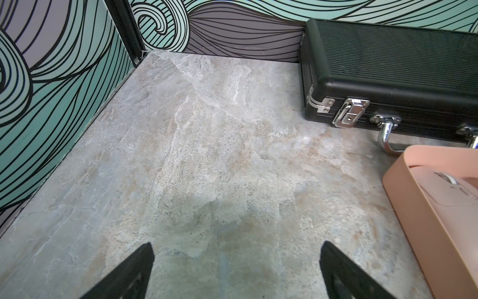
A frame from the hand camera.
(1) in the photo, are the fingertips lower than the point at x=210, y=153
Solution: Yes.
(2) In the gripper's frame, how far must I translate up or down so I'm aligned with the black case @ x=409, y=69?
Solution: Move the gripper 81 mm up.
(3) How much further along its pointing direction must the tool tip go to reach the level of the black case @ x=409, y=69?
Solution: The black case @ x=409, y=69 is 181 mm ahead.
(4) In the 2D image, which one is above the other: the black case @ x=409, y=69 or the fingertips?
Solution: In the 2D image, the black case @ x=409, y=69 is above the fingertips.
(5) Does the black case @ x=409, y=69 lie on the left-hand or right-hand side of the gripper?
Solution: Should be right.
